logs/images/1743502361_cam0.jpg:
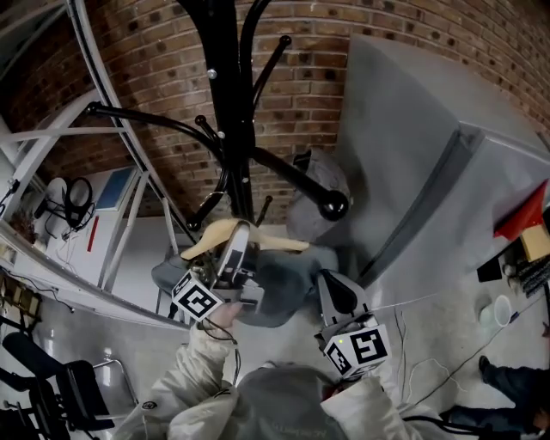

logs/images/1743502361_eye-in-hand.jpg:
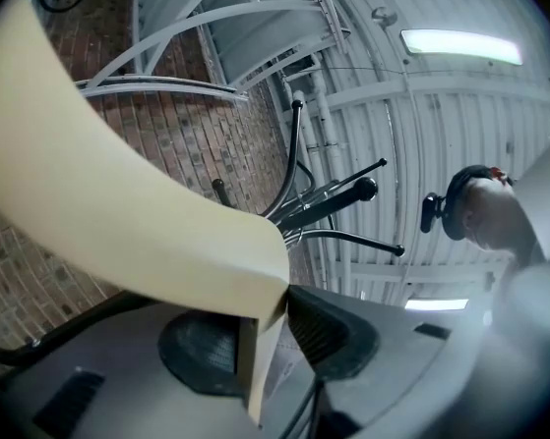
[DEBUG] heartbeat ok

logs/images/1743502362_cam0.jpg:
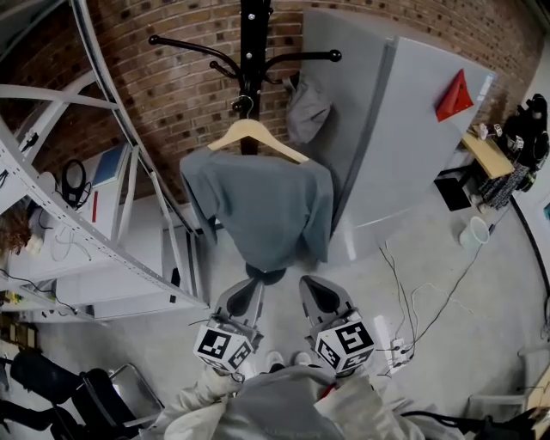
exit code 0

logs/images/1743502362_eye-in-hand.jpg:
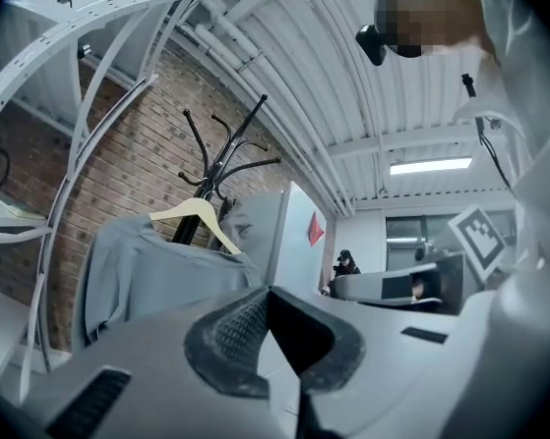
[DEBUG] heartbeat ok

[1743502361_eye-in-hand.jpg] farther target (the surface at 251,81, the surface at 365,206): The surface at 365,206
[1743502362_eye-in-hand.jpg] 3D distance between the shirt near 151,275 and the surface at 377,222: 389.6 centimeters
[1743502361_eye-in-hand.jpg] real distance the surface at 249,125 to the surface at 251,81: 32.4 centimeters
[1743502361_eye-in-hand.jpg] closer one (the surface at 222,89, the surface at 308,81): The surface at 222,89
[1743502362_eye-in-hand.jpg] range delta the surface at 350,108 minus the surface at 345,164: -93.6 centimeters
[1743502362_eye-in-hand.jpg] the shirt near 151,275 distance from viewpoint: 28.6 centimeters
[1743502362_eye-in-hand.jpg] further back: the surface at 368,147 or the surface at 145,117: The surface at 368,147
